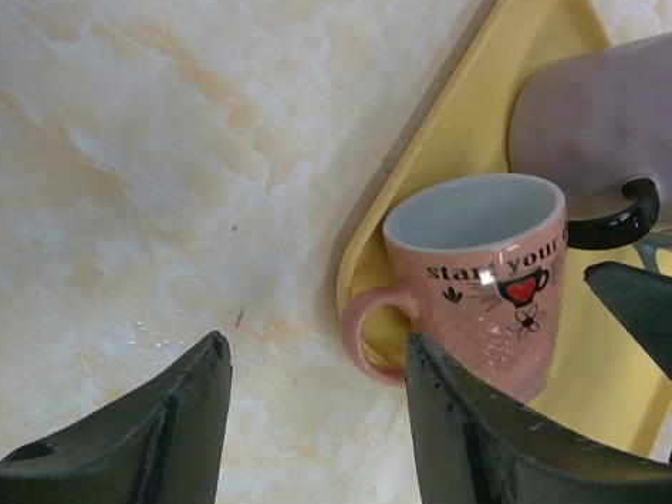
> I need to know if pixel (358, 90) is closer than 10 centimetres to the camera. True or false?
false
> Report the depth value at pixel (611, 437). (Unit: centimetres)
38 centimetres
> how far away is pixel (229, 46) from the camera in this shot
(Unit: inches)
8 inches
